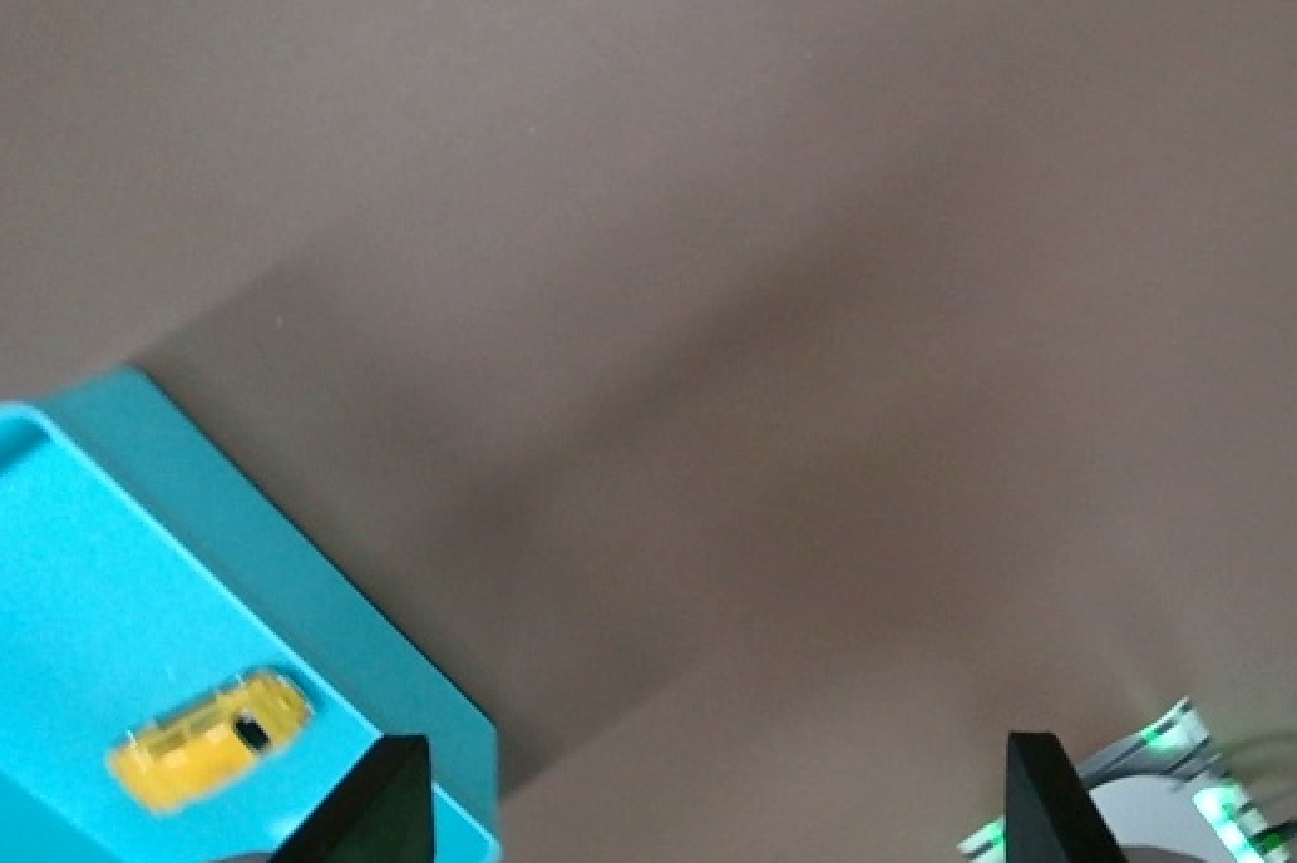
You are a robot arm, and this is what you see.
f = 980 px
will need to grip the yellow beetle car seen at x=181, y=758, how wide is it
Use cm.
About 5.0 centimeters.
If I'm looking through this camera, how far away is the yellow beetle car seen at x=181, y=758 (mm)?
Depth: 532 millimeters.
